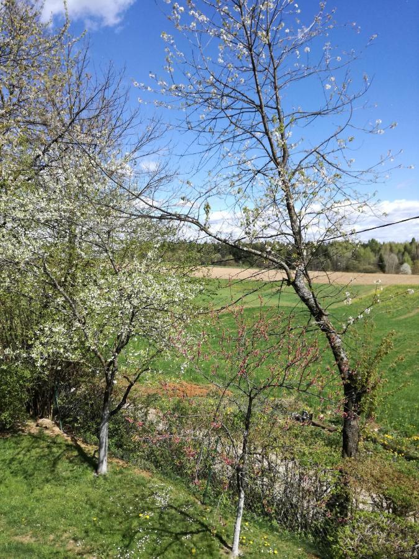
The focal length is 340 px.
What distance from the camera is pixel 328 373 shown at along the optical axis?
19.6 ft

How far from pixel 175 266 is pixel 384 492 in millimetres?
5717

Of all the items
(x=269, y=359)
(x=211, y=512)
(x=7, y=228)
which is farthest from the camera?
(x=269, y=359)

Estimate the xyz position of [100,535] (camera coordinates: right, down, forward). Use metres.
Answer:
(-1.61, 3.78, 5.03)

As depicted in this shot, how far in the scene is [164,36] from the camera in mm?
5062

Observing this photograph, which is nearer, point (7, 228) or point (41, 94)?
point (7, 228)

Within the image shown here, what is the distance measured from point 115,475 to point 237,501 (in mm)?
2399

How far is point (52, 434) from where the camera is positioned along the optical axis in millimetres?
7918

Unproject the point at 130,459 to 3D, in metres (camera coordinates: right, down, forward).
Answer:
(-1.73, 3.91, 7.41)

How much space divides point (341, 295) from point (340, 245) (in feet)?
2.77

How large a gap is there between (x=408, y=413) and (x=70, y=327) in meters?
10.3

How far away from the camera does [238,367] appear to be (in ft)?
18.1

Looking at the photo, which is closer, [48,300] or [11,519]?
[11,519]

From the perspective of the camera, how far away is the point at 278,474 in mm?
6141

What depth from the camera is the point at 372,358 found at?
6027 mm

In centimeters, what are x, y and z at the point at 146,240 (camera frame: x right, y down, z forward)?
(-165, -101, 886)

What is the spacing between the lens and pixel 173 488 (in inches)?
253

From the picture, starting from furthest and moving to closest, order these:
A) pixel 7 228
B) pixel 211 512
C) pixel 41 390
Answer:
pixel 41 390 > pixel 7 228 > pixel 211 512

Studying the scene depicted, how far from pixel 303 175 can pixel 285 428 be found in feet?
12.7

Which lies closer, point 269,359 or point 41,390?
point 41,390

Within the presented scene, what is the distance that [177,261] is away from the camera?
367 inches

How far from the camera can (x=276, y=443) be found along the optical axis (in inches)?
240

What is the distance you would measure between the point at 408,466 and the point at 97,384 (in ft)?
23.2
